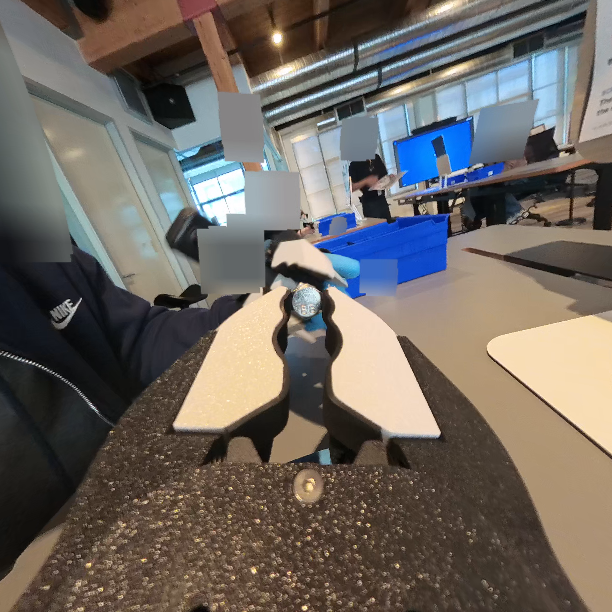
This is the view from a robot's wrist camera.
What distance separates the dark board at (569, 258) from the camera? Reply in plain English. Seen from the camera, the dark board at (569, 258) lies at a depth of 39.0 centimeters.
For this image, determine the depth of the white mat at (562, 364). Reply in plain English. The camera depth at the white mat at (562, 364) is 20.9 centimeters.
How far from the grey table at (447, 314) is the blue bin at (397, 245)? Reply in plain English. The vector from the blue bin at (397, 245) to the grey table at (447, 314) has a length of 17.8 centimeters.
In this picture, how far from the camera is the blue bin at (397, 245)? Reply in plain English. The estimated depth of the blue bin at (397, 245) from the camera is 46.9 centimeters.
dist the dark board at (569, 258) to the white mat at (562, 364)? Reply in plain English. The dark board at (569, 258) and the white mat at (562, 364) are 28.9 centimeters apart.
which is nearer, the surface at (544, 469) or the grey table at (447, 314)
Reply in plain English. Out of the surface at (544, 469) and the grey table at (447, 314), closest to the camera is the surface at (544, 469).
